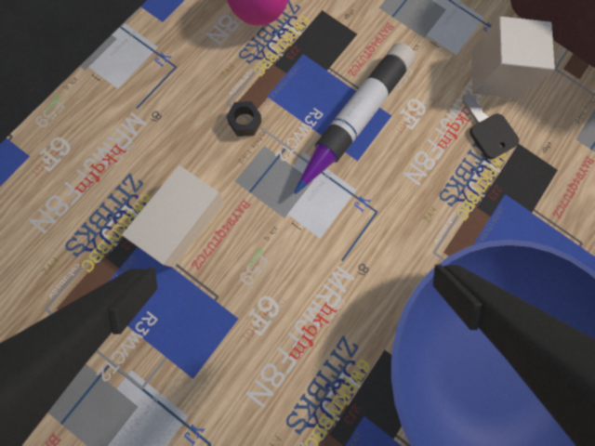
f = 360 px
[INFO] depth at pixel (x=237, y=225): 224 millimeters
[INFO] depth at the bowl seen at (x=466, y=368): 210 millimeters
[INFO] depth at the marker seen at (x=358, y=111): 224 millimeters
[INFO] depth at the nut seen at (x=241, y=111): 234 millimeters
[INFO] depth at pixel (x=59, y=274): 213 millimeters
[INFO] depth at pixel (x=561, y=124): 250 millimeters
